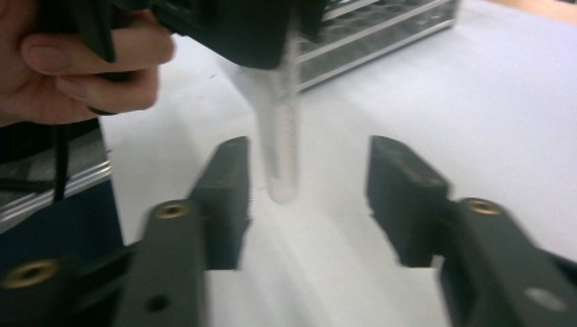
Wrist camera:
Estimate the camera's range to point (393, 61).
320 millimeters.
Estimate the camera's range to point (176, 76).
353 millimeters.
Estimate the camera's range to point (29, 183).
1106 millimeters.
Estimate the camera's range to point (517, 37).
323 millimeters.
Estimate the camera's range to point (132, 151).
276 millimeters.
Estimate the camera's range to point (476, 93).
271 millimeters.
